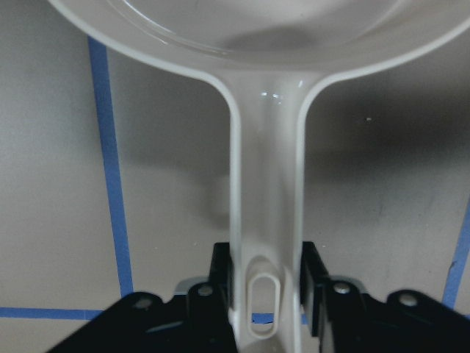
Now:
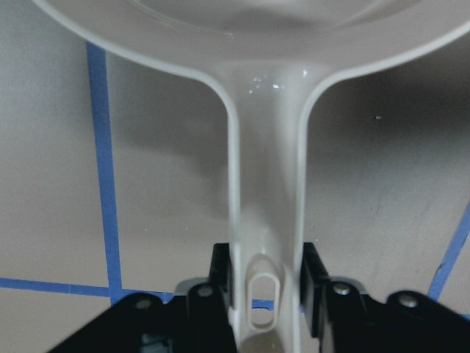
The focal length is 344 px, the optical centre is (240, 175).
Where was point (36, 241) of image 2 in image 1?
[51, 267]
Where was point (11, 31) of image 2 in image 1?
[24, 68]
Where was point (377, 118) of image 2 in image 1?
[368, 119]
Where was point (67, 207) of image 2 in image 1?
[80, 230]
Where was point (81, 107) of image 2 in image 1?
[90, 132]
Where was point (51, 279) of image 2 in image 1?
[66, 306]
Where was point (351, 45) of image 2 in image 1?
[334, 53]
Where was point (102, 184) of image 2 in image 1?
[112, 205]
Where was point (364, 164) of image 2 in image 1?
[362, 165]
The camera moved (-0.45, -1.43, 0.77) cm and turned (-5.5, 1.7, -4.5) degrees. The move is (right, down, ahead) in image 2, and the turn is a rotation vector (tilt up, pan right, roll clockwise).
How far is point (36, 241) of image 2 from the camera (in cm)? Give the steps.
In image 1: (51, 267)
Lens distortion: small
Without the rotation = (51, 267) rotated by (5.5, -1.7, 4.5) degrees = (36, 218)
Disparity in y = 218 − 241 = -23 px
Pixels from centre = 218 − 175 = 43 px
Depth = (focal length × move down − pixels from centre × move ahead) ÷ disparity = (344 × (-1.43) − 43 × 0.77) ÷ (-23) = (-491.92 − 33.11) ÷ (-23) = -525.03 ÷ (-23) = 22.8 cm
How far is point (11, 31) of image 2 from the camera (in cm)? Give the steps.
In image 1: (24, 68)
Lens distortion: small
Without the rotation = (24, 68) rotated by (5.5, -1.7, 4.5) degrees = (12, 10)
Disparity in y = 10 − 31 = -21 px
Pixels from centre = 10 − 175 = -165 px
Depth = (focal length × move down − pixels from centre × move ahead) ÷ disparity = (344 × (-1.43) − (-165) × 0.77) ÷ (-21) = (-491.92 − (-127.05)) ÷ (-21) = -364.87 ÷ (-21) = 17.4 cm
